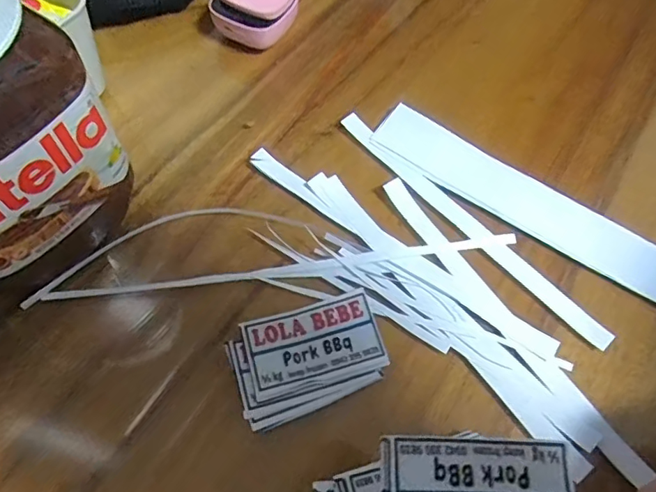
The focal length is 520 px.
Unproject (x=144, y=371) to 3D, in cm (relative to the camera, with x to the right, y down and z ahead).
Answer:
(-9.9, 6.8, 28.2)

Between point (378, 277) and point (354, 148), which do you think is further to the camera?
point (354, 148)

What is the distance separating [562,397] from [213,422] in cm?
18.5

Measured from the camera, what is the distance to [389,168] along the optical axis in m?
0.343

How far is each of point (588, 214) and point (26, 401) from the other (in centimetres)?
34.4

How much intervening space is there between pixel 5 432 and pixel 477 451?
0.743ft

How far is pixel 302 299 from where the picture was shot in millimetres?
296

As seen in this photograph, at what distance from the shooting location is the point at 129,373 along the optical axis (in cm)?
28.0

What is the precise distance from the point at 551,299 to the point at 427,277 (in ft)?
0.244

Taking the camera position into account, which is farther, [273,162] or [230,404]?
[273,162]

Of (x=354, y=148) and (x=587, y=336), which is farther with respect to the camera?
(x=354, y=148)

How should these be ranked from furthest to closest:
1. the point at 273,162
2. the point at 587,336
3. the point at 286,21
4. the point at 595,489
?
the point at 286,21, the point at 273,162, the point at 587,336, the point at 595,489

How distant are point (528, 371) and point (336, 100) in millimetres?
224

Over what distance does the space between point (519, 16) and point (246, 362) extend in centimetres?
35.0

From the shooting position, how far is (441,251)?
0.312 meters

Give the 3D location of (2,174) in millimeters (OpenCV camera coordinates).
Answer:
(-139, -30, 223)

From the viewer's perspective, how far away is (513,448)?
20.3 centimetres

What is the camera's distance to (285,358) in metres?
0.275

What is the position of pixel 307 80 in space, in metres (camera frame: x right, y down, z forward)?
(-0.015, -0.122, 0.381)

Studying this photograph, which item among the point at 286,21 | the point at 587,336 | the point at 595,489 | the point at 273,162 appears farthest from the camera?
the point at 286,21

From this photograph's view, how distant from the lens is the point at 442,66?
40.1 centimetres

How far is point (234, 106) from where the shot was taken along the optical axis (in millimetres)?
366

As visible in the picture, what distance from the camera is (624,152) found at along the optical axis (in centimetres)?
35.0
